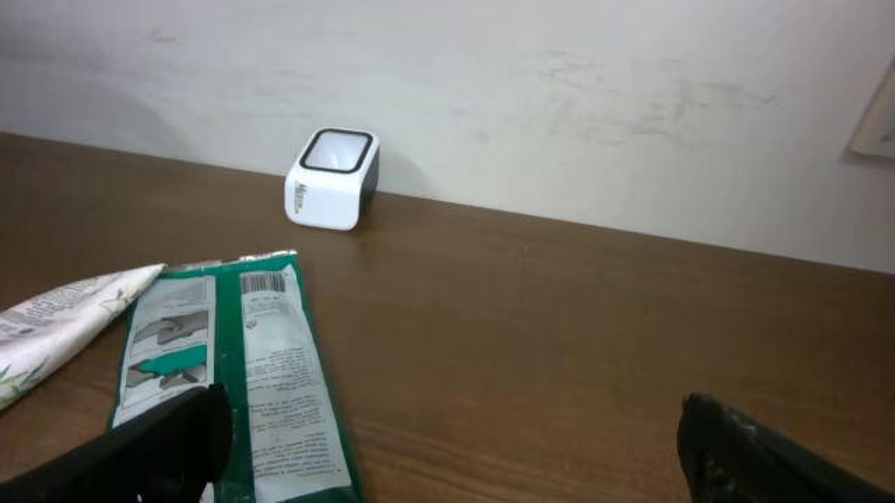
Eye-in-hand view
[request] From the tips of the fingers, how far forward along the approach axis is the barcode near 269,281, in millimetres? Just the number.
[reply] 292
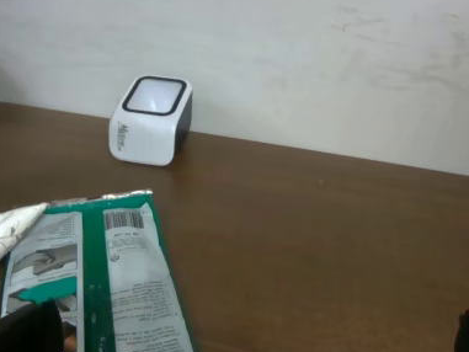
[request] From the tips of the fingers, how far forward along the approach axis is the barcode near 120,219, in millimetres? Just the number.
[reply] 275
